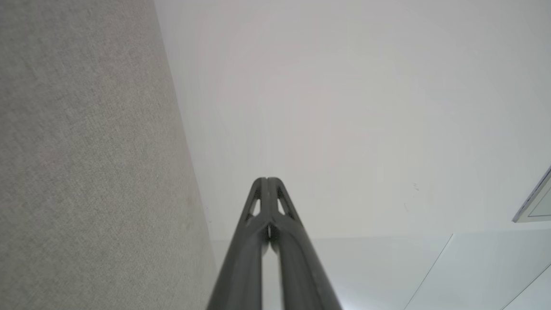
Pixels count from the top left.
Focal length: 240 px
Camera-to-pixel (x=22, y=154) range, in mm? Roughly is fine. Just the number.
Answer:
132
Camera-to-pixel (x=61, y=288) range, in mm? Roughly is fine. Just the number.
Answer:
158
Camera-to-pixel (x=14, y=292) range, in mm? Roughly is fine. Just the number.
Answer:
127
Camera-to-pixel (x=63, y=47) range, in mm? Roughly is fine. Just the number.
Answer:
158
Camera-to-pixel (x=64, y=298) range, in mm? Roughly is fine. Just the number.
Answer:
160
Camera-to-pixel (x=27, y=60) range, in mm? Roughly is fine. Just the number.
Answer:
133
How far is pixel (x=192, y=239) from where the picture was taken, in mm? Roughly is fine. Just the number.
Answer:
421
Not the pixel distance, the real one: how far is pixel (x=192, y=239) from pixel (x=27, y=60), in mm? Roughly is fine. Just the number.
Answer:
357
